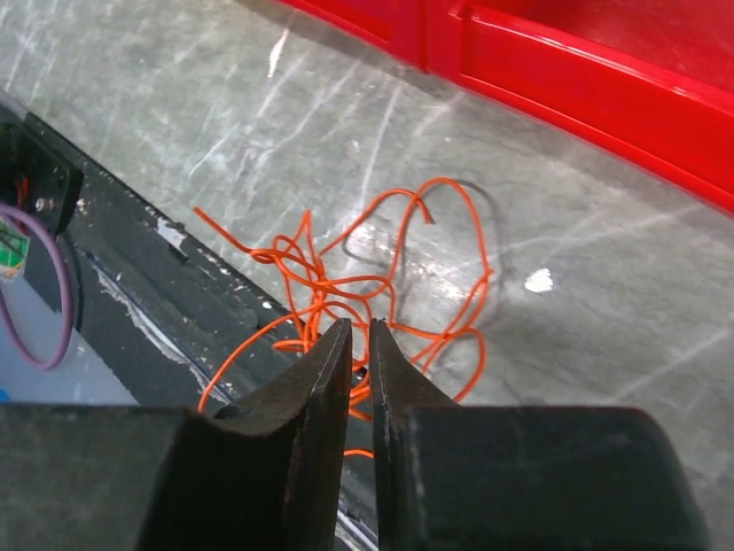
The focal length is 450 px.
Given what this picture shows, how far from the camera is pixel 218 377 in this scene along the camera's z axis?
0.255m

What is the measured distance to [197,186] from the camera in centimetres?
27.1

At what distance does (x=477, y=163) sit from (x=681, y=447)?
0.160 m

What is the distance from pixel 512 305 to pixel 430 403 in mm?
102

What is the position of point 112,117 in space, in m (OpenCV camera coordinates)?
(-0.190, -0.112, 0.321)

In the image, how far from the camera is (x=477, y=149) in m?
0.180

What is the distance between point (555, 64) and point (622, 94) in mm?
20

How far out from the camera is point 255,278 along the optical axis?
0.246 m

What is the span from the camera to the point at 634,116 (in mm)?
118

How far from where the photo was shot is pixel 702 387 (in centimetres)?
14.2

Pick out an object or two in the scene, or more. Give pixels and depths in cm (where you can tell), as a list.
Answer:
- orange cable (327, 277)
- tabletop (574, 288): 16.2 cm

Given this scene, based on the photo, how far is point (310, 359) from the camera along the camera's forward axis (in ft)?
0.357

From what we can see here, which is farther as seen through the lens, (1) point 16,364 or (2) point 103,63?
(1) point 16,364

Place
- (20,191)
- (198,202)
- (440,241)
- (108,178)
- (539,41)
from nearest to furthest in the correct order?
(539,41) < (440,241) < (198,202) < (108,178) < (20,191)

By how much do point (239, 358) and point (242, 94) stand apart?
147 mm

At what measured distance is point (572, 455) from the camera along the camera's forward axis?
0.031m

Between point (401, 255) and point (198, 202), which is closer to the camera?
point (401, 255)

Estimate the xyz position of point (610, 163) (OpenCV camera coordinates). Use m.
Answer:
(0.081, -0.038, 0.155)
